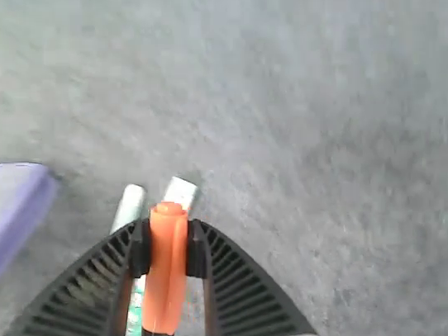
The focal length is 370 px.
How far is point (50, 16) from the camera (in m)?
0.34
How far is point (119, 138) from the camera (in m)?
0.30
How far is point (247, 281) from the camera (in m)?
0.10
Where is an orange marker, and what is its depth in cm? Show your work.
Position in the image: (164, 294)
Edge pixels: (146, 283), (185, 286)
Size in the image = √((185 - 146)² + (286 - 283)²) = 39 px
Physical size ≈ 1.4 cm
Depth = focal length · physical size / size in the image = 370 · 1.4 / 39 = 13.3 cm
